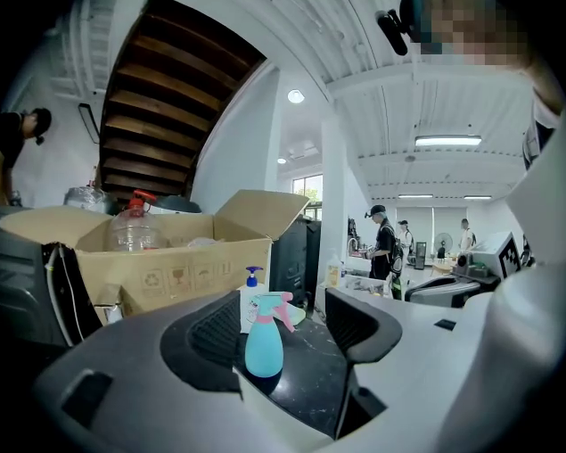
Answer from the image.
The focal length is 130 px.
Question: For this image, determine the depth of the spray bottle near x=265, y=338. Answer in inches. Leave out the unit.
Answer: 8.3

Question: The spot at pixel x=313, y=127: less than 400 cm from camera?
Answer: yes

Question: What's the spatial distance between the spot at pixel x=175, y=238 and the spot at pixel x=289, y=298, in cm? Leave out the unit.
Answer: 73.2

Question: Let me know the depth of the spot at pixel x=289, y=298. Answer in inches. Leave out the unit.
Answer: 8.3

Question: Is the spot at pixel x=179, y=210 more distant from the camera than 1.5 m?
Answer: no

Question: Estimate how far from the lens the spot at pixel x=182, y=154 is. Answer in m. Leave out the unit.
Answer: 1.317

